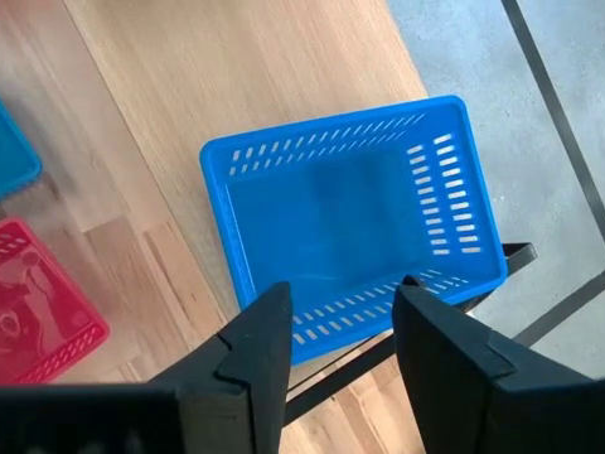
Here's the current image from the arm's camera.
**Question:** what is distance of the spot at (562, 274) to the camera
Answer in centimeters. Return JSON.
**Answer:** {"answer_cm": 164.0}

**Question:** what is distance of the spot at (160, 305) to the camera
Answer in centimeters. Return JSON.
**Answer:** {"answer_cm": 37.3}

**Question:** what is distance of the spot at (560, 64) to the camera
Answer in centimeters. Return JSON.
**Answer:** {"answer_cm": 164.3}

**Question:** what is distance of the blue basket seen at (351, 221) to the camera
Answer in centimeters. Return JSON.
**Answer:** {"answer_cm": 26.9}

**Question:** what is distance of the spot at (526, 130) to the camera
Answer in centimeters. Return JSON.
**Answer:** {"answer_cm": 157.8}

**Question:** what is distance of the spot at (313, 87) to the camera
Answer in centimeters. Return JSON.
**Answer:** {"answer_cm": 26.7}

